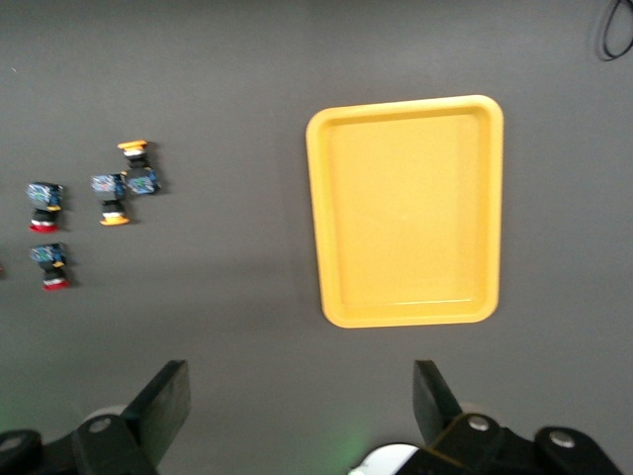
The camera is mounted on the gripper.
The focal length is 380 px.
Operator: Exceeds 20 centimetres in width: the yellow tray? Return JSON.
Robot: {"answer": true}
